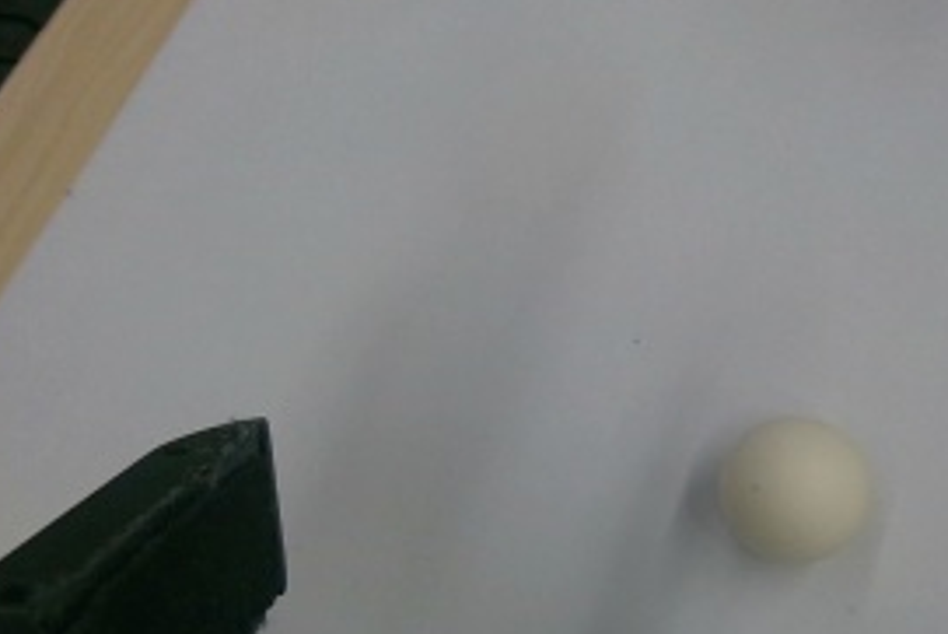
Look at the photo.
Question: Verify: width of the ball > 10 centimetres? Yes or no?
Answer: No.

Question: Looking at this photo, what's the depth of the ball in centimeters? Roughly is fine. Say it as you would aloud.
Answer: Twenty centimetres.

